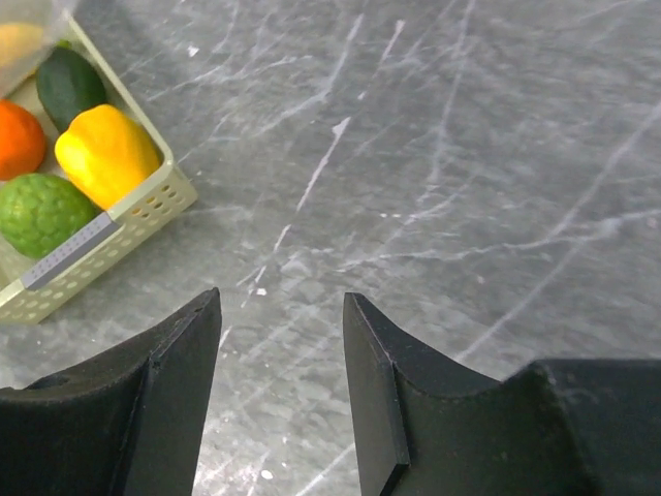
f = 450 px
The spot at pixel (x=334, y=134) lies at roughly 41 centimetres from the camera.
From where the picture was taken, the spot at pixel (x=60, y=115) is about 39 centimetres away.
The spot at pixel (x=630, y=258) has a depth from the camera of 36 centimetres.
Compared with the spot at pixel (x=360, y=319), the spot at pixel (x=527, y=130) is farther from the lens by 28 centimetres.
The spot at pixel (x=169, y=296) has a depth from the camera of 38 centimetres.
